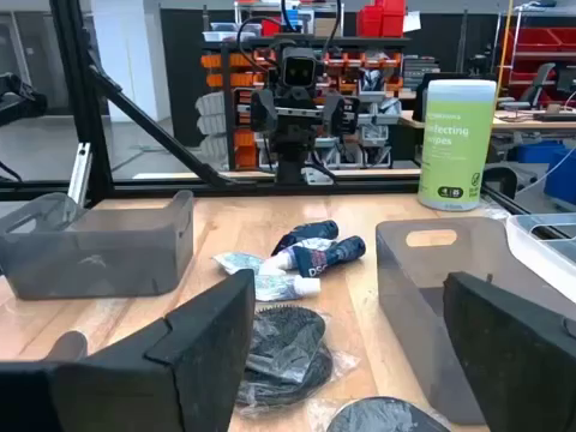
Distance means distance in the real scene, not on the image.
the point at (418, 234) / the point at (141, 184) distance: 57.7 cm
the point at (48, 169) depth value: 300.0 cm
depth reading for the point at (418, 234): 41.6 cm
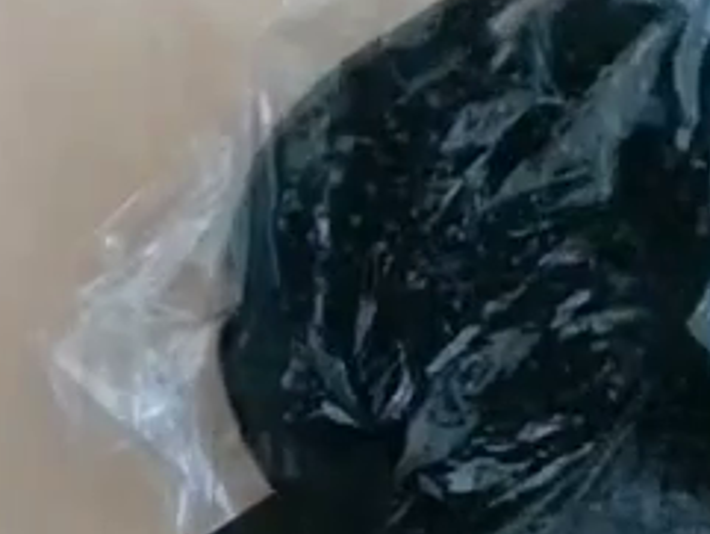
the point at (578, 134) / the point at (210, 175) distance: 3.8 cm
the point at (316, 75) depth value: 10.0 cm
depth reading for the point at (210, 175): 10.3 cm
